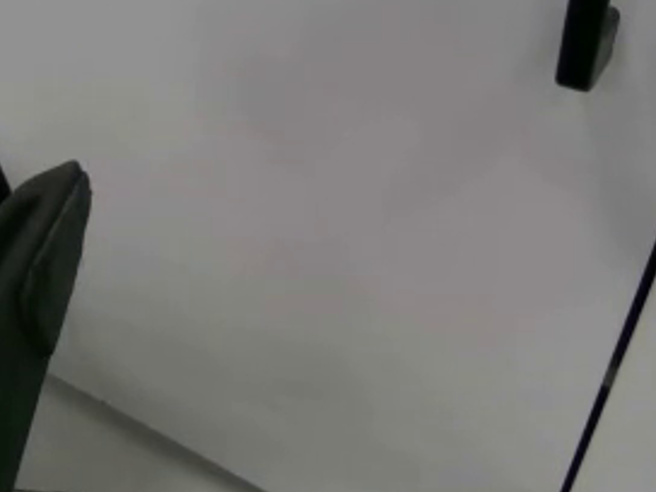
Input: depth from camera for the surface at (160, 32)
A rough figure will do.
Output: 33 centimeters or so.
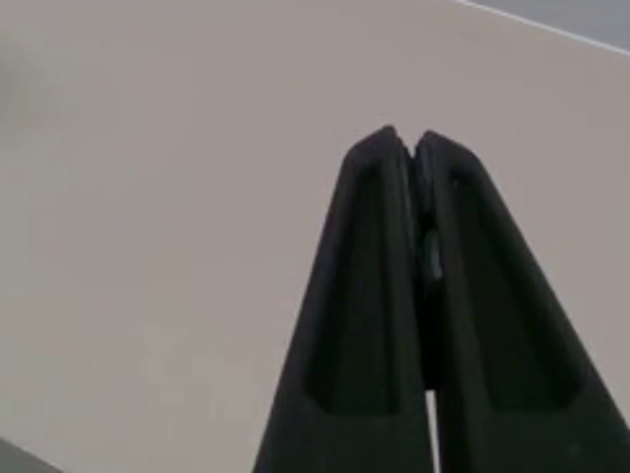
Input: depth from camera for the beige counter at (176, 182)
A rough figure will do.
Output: 49 centimeters or so.
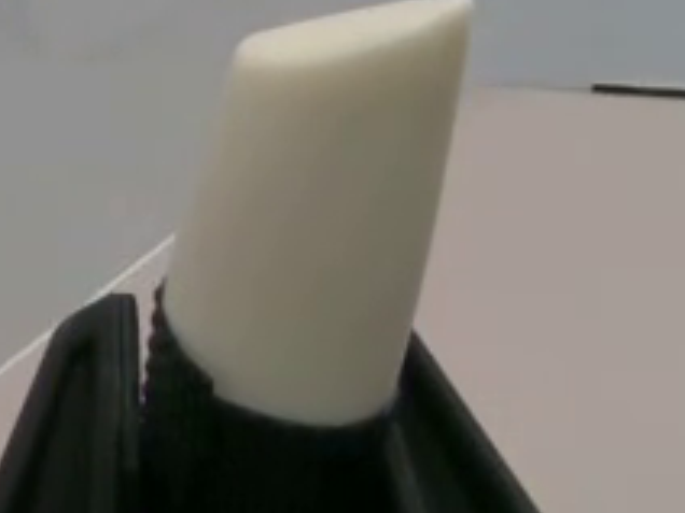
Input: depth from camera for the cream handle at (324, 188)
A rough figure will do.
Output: 9 centimeters or so.
